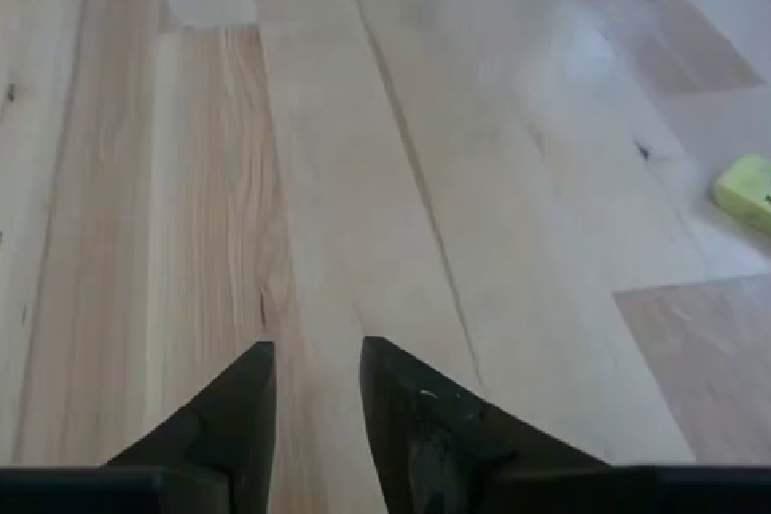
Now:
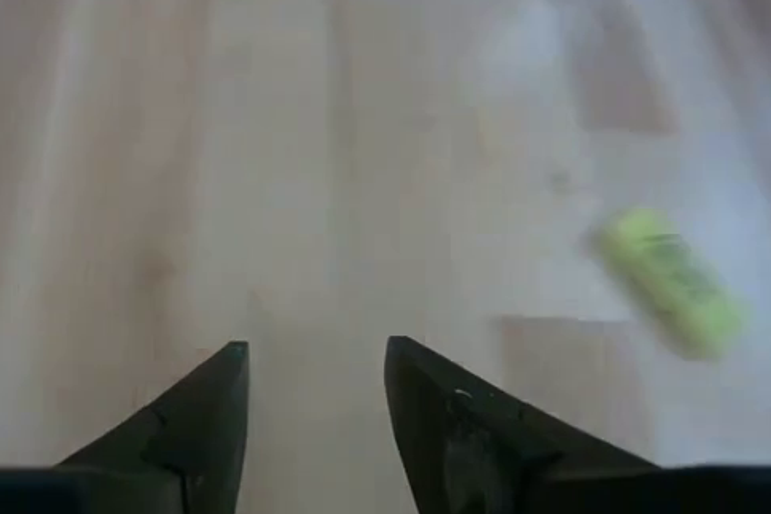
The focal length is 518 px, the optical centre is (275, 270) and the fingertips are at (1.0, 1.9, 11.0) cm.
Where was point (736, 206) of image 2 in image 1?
out of view
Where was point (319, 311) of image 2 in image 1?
[425, 311]
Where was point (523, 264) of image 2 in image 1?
[626, 237]
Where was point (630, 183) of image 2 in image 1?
[726, 138]
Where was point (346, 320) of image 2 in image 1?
[454, 318]
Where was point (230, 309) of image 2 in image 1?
[341, 321]
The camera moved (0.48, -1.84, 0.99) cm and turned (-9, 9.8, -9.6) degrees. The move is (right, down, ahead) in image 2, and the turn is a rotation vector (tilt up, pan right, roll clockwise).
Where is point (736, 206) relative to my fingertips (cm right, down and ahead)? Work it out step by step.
In image 1: out of view, so can't triangulate
Depth by eye ~ 18.5 cm
Right of the camera ~ 16.7 cm
Down from the camera ~ -2.3 cm
Offset = (right, down, depth) - fingertips = (16.7, -2.3, 18.5) - (1.0, 1.9, 11.0) = (15.7, -4.2, 7.5) cm
Between the fingers? no
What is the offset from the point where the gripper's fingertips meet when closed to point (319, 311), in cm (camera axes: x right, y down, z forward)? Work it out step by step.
In image 1: (425, 311)
Lens distortion: small
Corrected for the turn = (425, 311) rotated by (9, -9.8, 9.6) degrees = (331, 246)
Shift in y = 246 - 311 = -65 px
Pixels from centre = 246 - 270 = -24 px
Depth = (focal length * move down - pixels from centre * move ahead) / shift = (518 * (-1.84) - (-24) * 0.99) / (-65) = (-953.12 - (-23.76)) / (-65) = -929.36 / (-65) = 14.3 cm
Right of the camera = (x - centre x) * depth / focal length = (319 - 275) * 14.3 / 518 = 1.2 cm
Down from the camera = (y - centre y) * depth / focal length = (311 - 270) * 14.3 / 518 = 1.1 cm
Offset = (right, down, depth) - fingertips = (1.2, 1.1, 14.3) - (1.0, 1.9, 11.0) = (0.2, -0.8, 3.3) cm
Between the fingers? no
